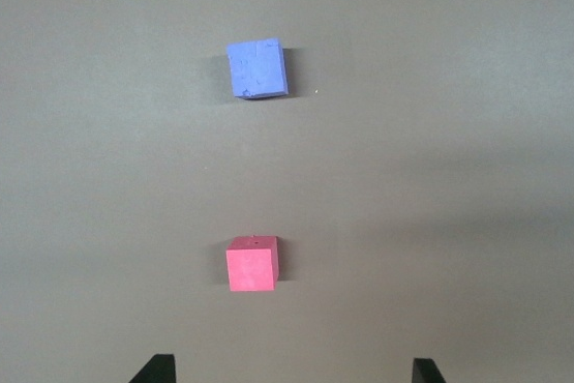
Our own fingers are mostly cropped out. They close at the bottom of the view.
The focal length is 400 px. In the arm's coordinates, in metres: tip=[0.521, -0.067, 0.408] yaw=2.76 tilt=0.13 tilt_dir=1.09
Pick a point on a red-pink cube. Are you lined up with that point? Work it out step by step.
Red-pink cube: at (252, 266)
Spot straight below the gripper: (316, 208)
Gap right in the picture ≈ -0.085 m
Gap up in the picture ≈ -0.067 m
Picture right, in the arm's axes = (cos(yaw), sin(yaw)) = (cos(2.76), sin(2.76)) = (-0.928, 0.372)
Picture up, in the arm's axes = (-sin(yaw), cos(yaw)) = (-0.372, -0.928)
Move = gap right × picture right + gap up × picture up = -0.085 × (-0.928, 0.372) + (-0.067) × (-0.372, -0.928) = (0.104, 0.031) m
Target = tip + move = (0.521, -0.067) + (0.104, 0.031) = (0.625, -0.036) m
Length of the move = √(0.104² + 0.031²) = 0.109 m
Lined up (within 0.02 m)? 0.109 ≥ 0.02, so no
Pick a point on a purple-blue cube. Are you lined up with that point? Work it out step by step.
Purple-blue cube: at (255, 61)
Spot straight below the gripper: (316, 208)
Gap right in the picture ≈ -0.065 m
Gap up in the picture ≈ 0.186 m
Picture right, in the arm's axes = (cos(yaw), sin(yaw)) = (cos(2.76), sin(2.76)) = (-0.928, 0.372)
Picture up, in the arm's axes = (-sin(yaw), cos(yaw)) = (-0.372, -0.928)
Move = gap right × picture right + gap up × picture up = -0.065 × (-0.928, 0.372) + 0.186 × (-0.372, -0.928) = (-0.009, -0.197) m
Target = tip + move = (0.521, -0.067) + (-0.009, -0.197) = (0.512, -0.264) m
Length of the move = √((-0.009)² + (-0.197)²) = 0.197 m
Lined up (within 0.02 m)? 0.197 ≥ 0.02, so no
